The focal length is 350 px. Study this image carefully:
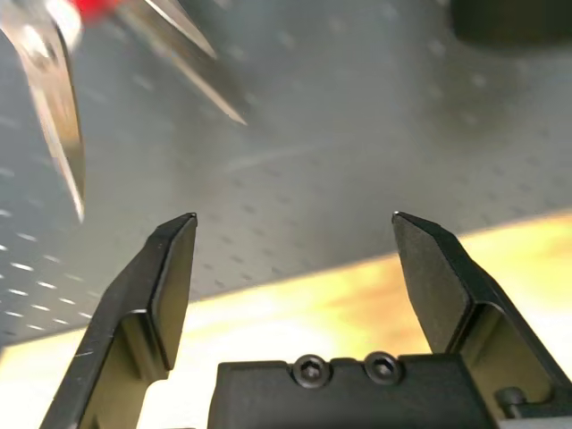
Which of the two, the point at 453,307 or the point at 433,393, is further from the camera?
the point at 453,307

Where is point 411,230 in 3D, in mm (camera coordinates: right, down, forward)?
(41, 5, 115)

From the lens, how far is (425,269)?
108 millimetres

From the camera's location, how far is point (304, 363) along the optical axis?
66 mm

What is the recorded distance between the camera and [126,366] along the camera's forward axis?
0.073 meters

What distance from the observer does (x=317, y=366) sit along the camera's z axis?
0.065 meters

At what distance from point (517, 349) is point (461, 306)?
15 millimetres

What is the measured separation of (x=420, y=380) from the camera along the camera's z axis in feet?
0.204

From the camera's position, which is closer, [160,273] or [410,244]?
[160,273]

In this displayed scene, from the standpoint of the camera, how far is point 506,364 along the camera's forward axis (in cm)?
7.7

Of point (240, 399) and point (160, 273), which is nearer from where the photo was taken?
point (240, 399)

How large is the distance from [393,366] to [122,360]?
0.053 metres

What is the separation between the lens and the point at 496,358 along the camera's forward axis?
8.1 centimetres

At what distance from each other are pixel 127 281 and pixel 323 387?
0.165 feet

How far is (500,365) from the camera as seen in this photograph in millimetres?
79

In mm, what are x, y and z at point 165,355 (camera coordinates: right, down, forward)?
(-29, 33, 84)

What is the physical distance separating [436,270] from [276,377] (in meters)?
0.060

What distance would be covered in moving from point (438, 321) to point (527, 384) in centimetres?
2.9

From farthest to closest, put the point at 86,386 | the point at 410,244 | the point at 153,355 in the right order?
the point at 410,244
the point at 153,355
the point at 86,386

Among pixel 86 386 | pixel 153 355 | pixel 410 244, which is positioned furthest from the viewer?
pixel 410 244

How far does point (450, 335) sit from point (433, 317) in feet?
0.035

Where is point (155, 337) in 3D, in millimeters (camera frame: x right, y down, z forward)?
(-29, 27, 78)

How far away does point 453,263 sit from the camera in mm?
94
